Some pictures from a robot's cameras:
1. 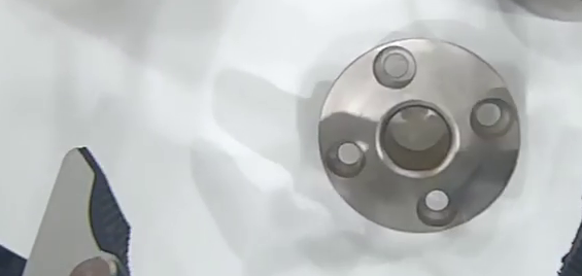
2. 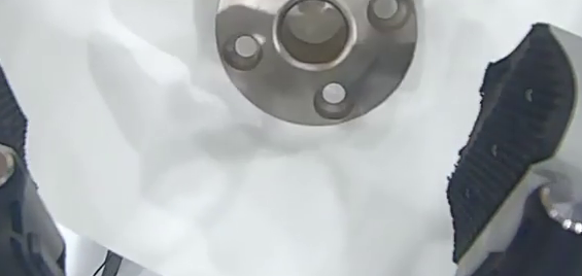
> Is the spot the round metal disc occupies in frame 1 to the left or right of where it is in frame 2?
Right
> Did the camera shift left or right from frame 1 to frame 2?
Right
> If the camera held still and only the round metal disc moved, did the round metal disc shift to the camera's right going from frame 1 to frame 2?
No
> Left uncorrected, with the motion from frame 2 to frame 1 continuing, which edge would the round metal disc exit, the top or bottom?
Bottom
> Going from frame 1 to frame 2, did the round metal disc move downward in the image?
No
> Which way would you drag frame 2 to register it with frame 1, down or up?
Down
